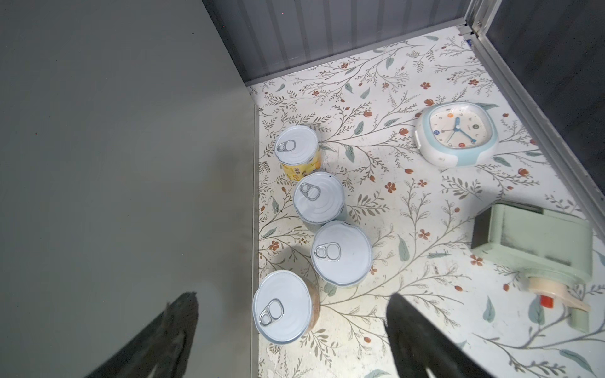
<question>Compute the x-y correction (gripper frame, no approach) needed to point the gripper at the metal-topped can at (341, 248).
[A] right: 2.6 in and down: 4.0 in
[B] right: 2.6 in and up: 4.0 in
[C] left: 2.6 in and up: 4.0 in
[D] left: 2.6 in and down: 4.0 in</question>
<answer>[A] right: 2.6 in and down: 4.0 in</answer>
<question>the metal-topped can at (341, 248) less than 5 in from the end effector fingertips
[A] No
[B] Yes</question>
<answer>[A] No</answer>
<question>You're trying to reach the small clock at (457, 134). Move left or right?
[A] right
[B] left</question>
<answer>[A] right</answer>
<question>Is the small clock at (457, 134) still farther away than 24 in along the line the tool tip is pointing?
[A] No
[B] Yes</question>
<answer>[A] No</answer>
